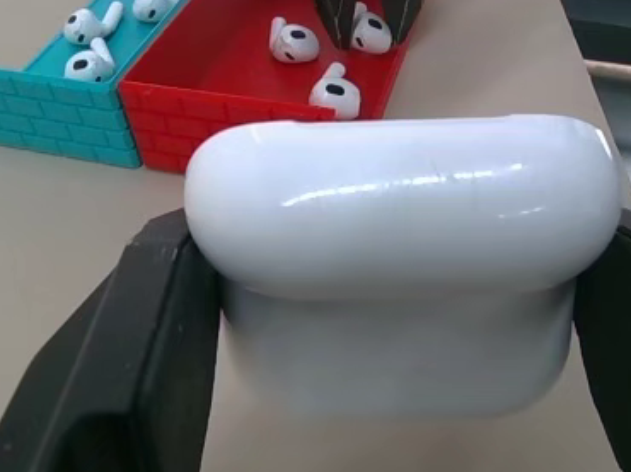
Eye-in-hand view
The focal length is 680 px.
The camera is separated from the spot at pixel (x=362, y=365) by 9 centimetres.
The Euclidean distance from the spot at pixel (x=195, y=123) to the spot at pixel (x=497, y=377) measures 13 centimetres.
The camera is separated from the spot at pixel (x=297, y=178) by 8 centimetres.
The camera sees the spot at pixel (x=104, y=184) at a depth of 22 centimetres.
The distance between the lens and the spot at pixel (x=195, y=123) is 20 centimetres.
